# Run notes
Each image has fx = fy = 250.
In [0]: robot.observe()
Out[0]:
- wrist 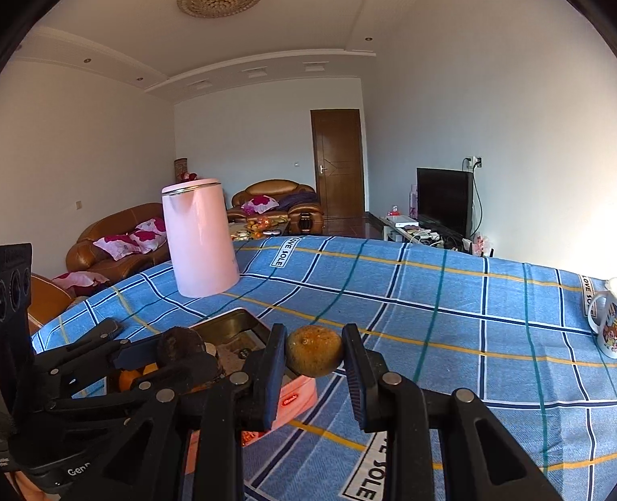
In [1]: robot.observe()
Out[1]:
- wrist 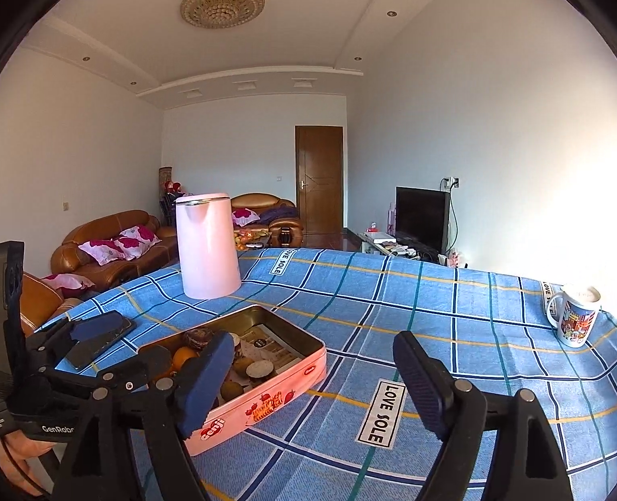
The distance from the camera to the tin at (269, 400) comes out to 0.21 m.
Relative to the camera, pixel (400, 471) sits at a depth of 0.14 m.
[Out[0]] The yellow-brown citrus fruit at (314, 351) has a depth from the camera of 0.10 m.
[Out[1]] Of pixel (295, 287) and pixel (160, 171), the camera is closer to pixel (295, 287).
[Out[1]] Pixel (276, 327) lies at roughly 0.35 m from the camera.
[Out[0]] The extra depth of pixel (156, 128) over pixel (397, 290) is 2.94 m.
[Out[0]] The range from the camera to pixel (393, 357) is 0.25 m.
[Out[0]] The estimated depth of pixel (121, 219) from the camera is 2.31 m.
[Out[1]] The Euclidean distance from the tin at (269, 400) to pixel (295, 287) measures 0.32 m.
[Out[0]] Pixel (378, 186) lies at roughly 3.82 m from the camera.
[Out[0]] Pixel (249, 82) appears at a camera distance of 3.59 m.
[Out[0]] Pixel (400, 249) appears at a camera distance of 0.42 m.
